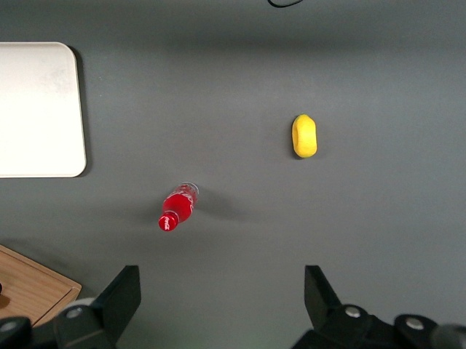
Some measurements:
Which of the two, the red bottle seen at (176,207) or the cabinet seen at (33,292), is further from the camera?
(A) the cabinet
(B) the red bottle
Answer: A
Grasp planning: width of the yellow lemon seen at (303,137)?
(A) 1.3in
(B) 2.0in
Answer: B
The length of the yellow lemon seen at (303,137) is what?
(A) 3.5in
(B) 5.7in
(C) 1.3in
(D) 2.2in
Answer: A
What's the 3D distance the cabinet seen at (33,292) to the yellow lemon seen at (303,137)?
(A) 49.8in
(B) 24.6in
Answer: B
